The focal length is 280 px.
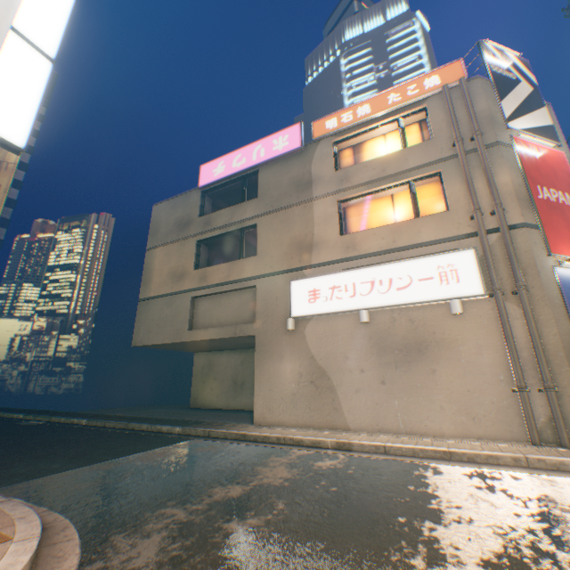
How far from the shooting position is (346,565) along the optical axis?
9.25 ft

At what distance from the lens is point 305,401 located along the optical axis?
9.84 meters

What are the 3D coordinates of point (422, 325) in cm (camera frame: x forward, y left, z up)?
(880, -425, -125)

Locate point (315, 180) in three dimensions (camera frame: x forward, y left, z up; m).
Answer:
(12.25, -1.32, 4.50)

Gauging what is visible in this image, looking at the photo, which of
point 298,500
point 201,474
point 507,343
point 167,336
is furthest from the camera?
point 167,336

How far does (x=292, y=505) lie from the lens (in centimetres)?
417

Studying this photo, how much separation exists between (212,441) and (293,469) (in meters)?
3.80

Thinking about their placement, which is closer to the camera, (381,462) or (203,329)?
(381,462)

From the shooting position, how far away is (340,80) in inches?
2008

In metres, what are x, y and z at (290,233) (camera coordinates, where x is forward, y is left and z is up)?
(12.09, -0.25, 2.17)

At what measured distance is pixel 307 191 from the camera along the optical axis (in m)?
12.3

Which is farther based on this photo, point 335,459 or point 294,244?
point 294,244

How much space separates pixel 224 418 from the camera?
40.0ft

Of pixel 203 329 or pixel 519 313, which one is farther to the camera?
pixel 203 329

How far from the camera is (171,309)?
46.5 feet

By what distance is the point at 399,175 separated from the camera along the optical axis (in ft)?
34.6

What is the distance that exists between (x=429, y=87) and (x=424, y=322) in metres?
8.95

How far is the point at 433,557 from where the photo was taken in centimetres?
293

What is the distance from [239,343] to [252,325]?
295 centimetres

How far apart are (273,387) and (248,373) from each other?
6176 millimetres

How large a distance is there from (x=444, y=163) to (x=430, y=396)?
25.4ft

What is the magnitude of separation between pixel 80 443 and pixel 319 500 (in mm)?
8098

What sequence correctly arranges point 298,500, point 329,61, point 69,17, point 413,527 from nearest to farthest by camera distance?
point 413,527 → point 298,500 → point 69,17 → point 329,61
